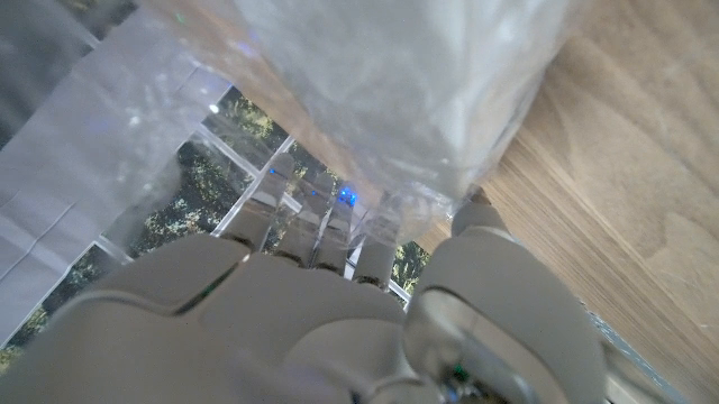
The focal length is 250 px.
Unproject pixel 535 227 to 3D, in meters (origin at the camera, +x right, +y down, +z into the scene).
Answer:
(0.108, 0.010, 0.157)

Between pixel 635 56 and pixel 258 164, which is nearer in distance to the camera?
pixel 635 56

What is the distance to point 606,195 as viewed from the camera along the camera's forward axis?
0.103 m

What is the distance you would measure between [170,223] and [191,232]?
3.1cm

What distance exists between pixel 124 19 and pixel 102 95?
10.6 centimetres

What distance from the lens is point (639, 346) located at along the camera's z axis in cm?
20.1

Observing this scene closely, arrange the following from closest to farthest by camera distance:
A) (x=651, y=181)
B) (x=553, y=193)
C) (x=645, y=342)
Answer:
(x=651, y=181) < (x=553, y=193) < (x=645, y=342)

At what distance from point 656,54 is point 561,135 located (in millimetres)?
35

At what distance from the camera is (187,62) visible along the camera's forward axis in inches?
14.77

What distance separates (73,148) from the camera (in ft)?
1.133

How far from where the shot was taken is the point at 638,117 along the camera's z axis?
73mm

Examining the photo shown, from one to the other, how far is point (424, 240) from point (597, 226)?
27.9cm

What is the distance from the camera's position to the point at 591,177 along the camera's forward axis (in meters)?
0.101

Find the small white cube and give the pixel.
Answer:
(478, 107)

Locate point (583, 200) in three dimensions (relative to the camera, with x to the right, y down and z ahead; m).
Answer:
(0.100, -0.004, 0.114)

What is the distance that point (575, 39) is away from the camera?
0.223 ft

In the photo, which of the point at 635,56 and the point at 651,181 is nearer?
the point at 635,56

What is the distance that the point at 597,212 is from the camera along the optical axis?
0.114 metres
